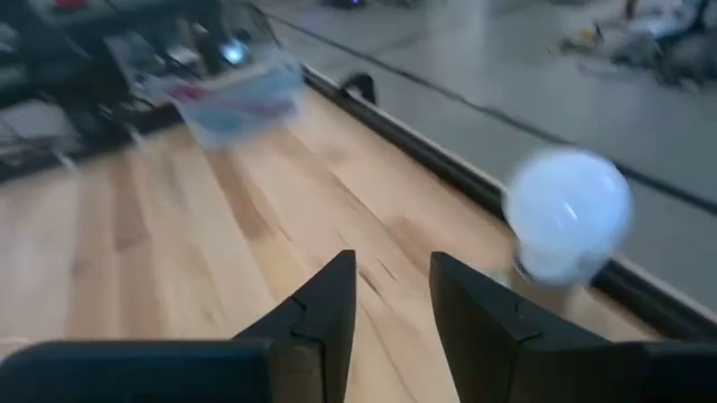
Question: What forward advance puts the fingertips level with the bulb at column 568, row 199? No need to be exact. Reply in plain English.
Answer: 7 cm forward.

Question: Sideways move to line up with the bulb at column 568, row 199, please. No need to be exact. Reply in plain English.
Answer: 9 cm right to line up with the bulb at column 568, row 199.

